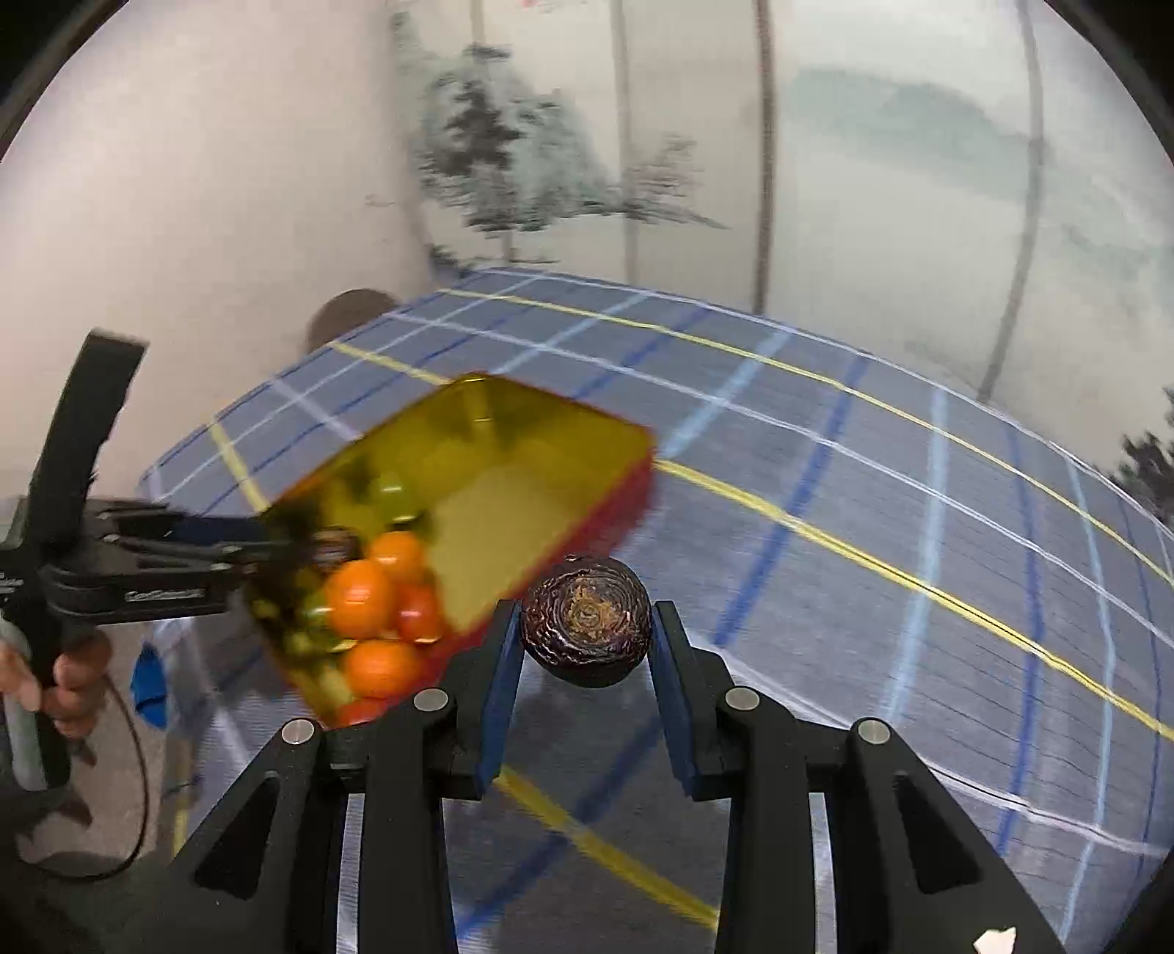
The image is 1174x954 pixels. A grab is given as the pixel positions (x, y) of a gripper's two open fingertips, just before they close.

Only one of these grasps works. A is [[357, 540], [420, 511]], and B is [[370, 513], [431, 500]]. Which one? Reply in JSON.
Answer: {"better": "B", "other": "finger_hits_object"}

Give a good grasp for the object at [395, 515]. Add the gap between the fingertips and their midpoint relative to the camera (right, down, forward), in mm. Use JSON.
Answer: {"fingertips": [[364, 525], [435, 494]], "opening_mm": 55, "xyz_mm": [-125, 8, 291]}

